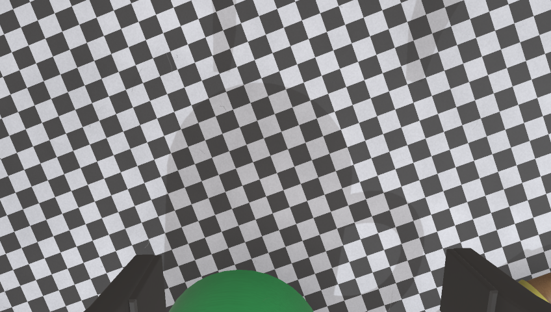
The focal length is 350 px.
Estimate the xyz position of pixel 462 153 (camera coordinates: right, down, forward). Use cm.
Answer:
(8.3, -0.1, 15.5)

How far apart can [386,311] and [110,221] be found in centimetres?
13.6

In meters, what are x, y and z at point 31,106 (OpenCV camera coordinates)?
(-0.111, -0.022, 0.159)

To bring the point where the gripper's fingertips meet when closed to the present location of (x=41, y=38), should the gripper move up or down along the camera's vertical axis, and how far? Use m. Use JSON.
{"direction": "up", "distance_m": 0.086}

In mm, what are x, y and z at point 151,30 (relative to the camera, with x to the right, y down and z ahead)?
(-55, -55, 154)

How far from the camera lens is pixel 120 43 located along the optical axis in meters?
0.155

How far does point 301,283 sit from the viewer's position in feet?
0.536

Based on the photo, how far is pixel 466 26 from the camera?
0.150 meters

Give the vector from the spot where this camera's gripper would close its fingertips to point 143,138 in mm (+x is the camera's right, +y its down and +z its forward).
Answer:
(-68, -41, 67)

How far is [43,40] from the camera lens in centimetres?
15.6

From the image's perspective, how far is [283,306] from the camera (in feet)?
0.465

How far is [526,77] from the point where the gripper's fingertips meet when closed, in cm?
13.5

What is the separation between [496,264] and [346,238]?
69 millimetres

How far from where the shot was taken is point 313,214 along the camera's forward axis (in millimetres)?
160

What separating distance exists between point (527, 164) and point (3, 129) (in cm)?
23.7

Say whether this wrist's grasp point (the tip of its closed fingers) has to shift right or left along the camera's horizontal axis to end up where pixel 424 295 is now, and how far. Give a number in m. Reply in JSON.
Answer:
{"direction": "right", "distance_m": 0.061}

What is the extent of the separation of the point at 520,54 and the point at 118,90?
0.177m

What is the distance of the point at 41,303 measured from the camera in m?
0.168

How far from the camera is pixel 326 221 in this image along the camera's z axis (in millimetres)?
160

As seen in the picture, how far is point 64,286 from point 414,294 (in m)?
0.165

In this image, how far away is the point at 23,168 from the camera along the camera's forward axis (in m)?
0.162
